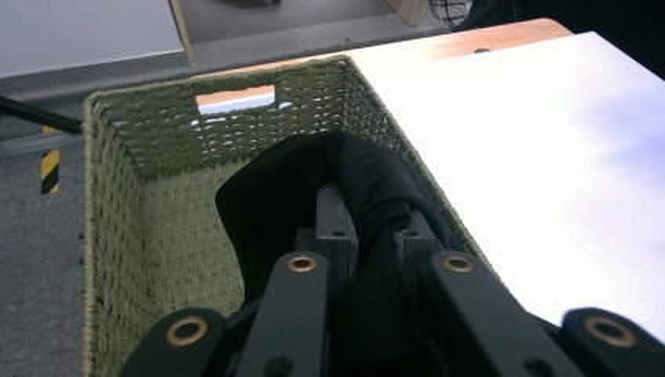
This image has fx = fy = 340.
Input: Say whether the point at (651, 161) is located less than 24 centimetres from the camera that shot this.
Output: No.
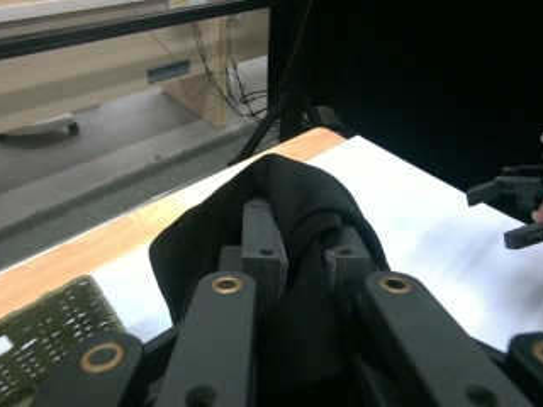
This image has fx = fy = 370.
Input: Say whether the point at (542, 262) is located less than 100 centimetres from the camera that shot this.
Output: Yes.
